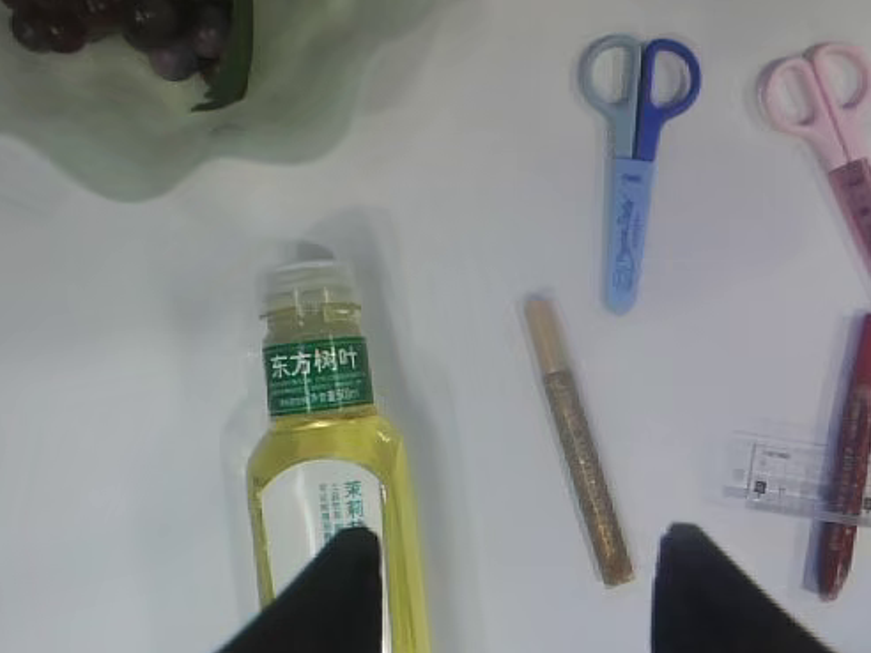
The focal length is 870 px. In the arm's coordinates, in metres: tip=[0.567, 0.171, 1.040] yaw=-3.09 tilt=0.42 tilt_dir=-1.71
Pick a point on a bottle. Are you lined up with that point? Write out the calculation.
Bottle: at (328, 469)
Where the gripper would land: (462, 454)
Gap right in the image ≈ -0.051 m
Gap up in the image ≈ -0.001 m
Image right, in the arm's axes = (cos(yaw), sin(yaw)) = (cos(-3.09), sin(-3.09)) = (-0.999, -0.052)
Image up, in the arm's axes = (-sin(yaw), cos(yaw)) = (0.052, -0.999)
Move = gap right × image right + gap up × image up = -0.051 × (-0.999, -0.052) + (-0.001) × (0.052, -0.999) = (0.051, 0.004) m
Goal = tip + move = (0.567, 0.171) + (0.051, 0.004) = (0.618, 0.175) m
Distance to move = √(0.051² + 0.004²) = 0.051 m
Lined up (within 0.02 m)? 0.051 ≥ 0.02, so no
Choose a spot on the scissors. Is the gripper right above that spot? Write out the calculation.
Scissors: at (634, 119)
Where the gripper would land: (462, 454)
Gap right in the image ≈ 0.075 m
Gap up in the image ≈ 0.148 m
Image right, in the arm's axes = (cos(yaw), sin(yaw)) = (cos(-3.09), sin(-3.09)) = (-0.999, -0.052)
Image up, in the arm's axes = (-sin(yaw), cos(yaw)) = (0.052, -0.999)
Move = gap right × image right + gap up × image up = 0.075 × (-0.999, -0.052) + 0.148 × (0.052, -0.999) = (-0.067, -0.152) m
Goal = tip + move = (0.567, 0.171) + (-0.067, -0.152) = (0.500, 0.019) m
Distance to move = √((-0.067)² + (-0.152)²) = 0.166 m
Lined up (within 0.02 m)? 0.166 ≥ 0.02, so no
